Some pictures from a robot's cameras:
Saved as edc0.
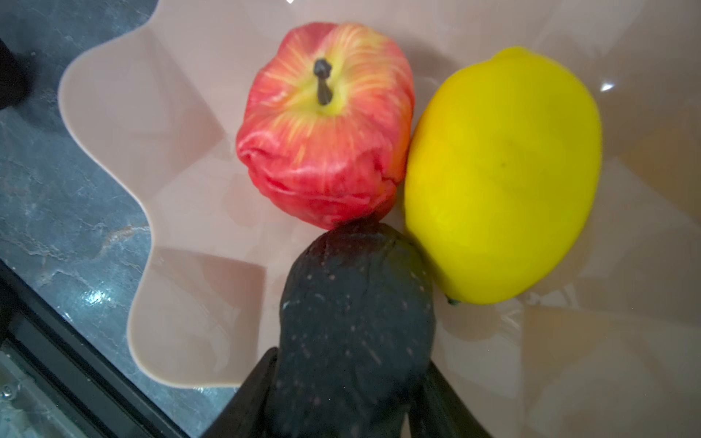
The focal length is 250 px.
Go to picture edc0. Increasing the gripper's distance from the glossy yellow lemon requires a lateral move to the left.
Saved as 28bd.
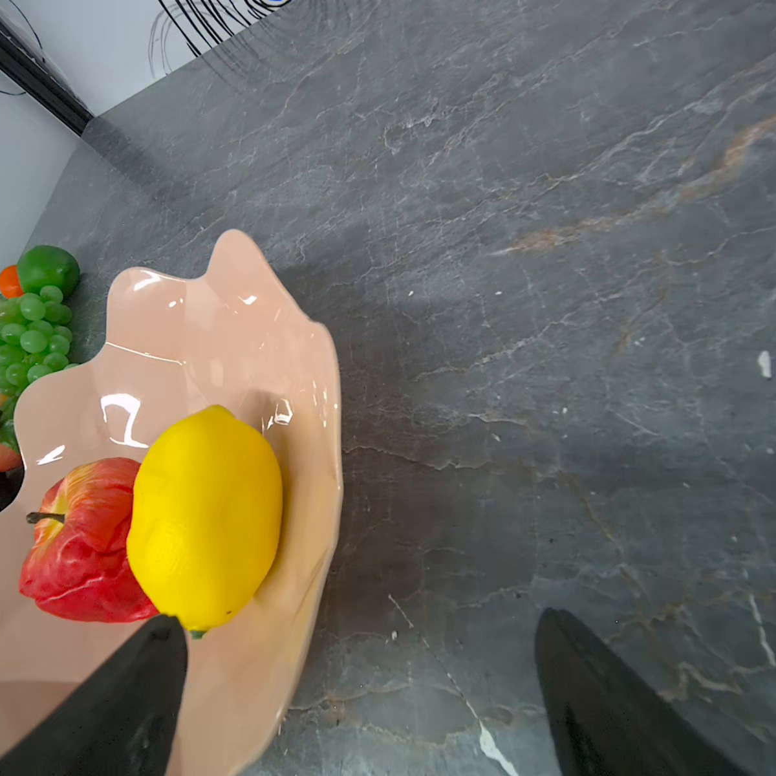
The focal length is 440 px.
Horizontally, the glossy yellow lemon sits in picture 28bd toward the left.
